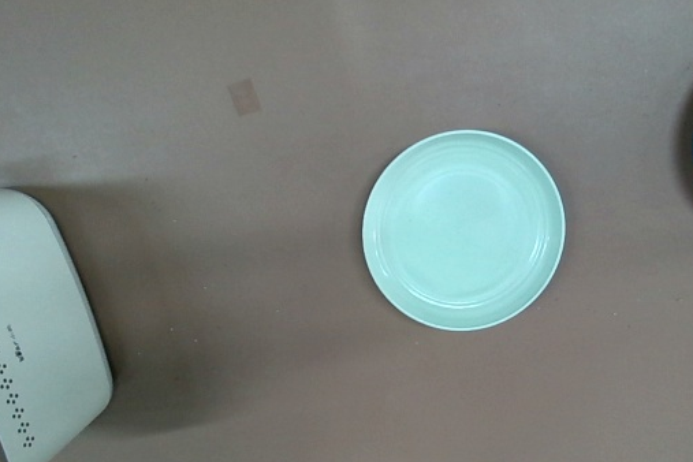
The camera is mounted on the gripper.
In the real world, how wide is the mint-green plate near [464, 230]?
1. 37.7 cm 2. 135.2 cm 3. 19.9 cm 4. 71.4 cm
3
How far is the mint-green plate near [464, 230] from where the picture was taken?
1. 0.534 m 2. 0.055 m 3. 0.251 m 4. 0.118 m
1
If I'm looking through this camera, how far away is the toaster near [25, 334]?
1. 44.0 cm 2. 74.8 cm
1
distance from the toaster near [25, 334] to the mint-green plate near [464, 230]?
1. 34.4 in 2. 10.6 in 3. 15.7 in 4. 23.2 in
3
